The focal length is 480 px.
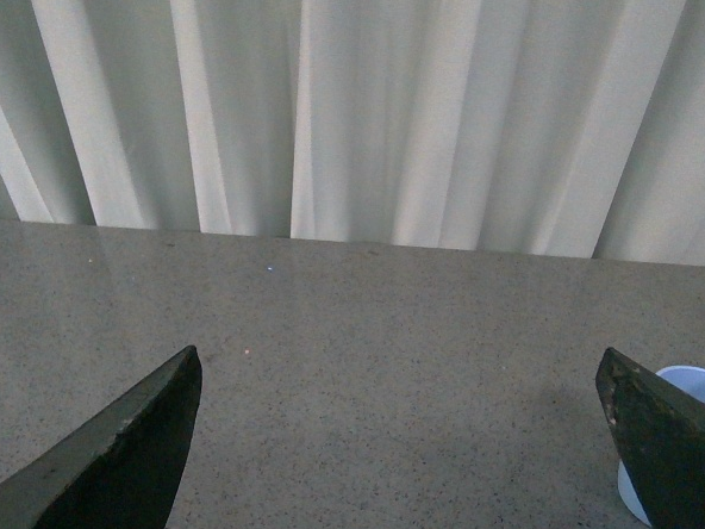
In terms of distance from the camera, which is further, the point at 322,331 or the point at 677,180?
the point at 677,180

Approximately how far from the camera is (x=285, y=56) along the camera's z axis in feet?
1.866

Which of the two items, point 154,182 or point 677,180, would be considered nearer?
point 677,180

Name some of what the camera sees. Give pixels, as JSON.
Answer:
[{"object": "blue cup", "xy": [692, 384]}]

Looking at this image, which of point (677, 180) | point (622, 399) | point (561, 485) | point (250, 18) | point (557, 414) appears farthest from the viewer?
point (677, 180)

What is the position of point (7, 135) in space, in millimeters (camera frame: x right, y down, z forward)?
(-449, -168, 611)

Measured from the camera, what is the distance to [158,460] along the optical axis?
8.1 centimetres

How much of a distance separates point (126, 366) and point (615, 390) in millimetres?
460

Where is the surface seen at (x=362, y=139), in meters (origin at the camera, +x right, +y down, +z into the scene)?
(0.013, -0.157, 0.601)

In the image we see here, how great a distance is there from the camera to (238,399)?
16.82 inches

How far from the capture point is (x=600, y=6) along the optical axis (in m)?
0.494

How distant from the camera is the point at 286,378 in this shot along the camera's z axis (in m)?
0.452

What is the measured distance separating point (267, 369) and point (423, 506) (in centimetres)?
19.2

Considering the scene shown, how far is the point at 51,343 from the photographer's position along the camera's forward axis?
1.581 ft

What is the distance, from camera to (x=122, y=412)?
0.076 metres

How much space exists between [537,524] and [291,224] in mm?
490

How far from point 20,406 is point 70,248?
28.9cm

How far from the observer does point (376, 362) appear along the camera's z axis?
0.472m
